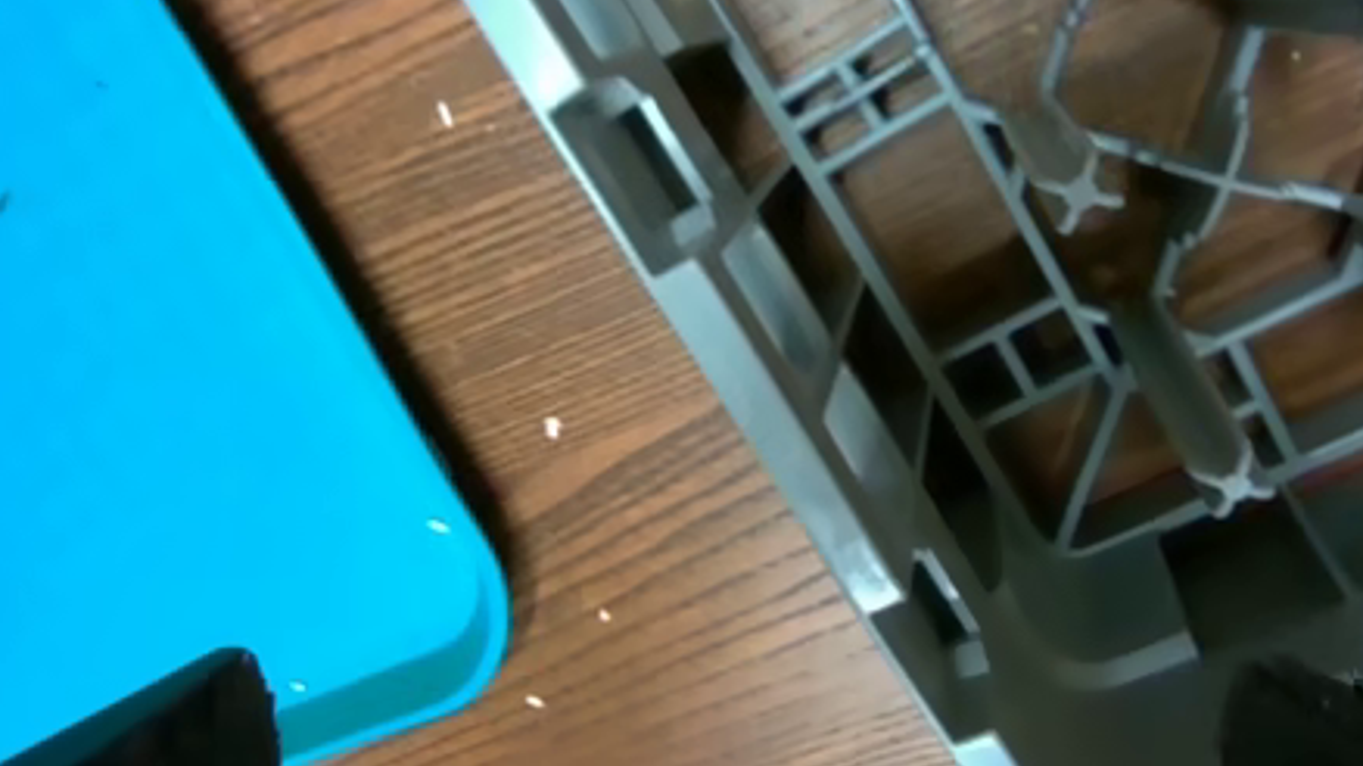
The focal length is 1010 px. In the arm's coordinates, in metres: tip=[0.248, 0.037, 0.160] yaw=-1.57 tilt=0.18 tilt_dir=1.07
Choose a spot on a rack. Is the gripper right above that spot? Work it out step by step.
Rack: at (788, 312)
Spot straight below the gripper: (816, 415)
Gap right in the picture ≈ -0.007 m
Gap up in the picture ≈ 0.010 m
Picture right, in the arm's axes = (cos(yaw), sin(yaw)) = (cos(-1.57), sin(-1.57)) = (0.001, -1.000)
Picture up, in the arm's axes = (-sin(yaw), cos(yaw)) = (1.000, 0.001)
Move = gap right × picture right + gap up × picture up = -0.007 × (0.001, -1.000) + 0.010 × (1.000, 0.001) = (0.010, 0.007) m
Goal = tip + move = (0.248, 0.037) + (0.010, 0.007) = (0.258, 0.044) m
Length of the move = √(0.010² + 0.007²) = 0.012 m
Lined up (within 0.02 m)? 0.012 < 0.02, so yes
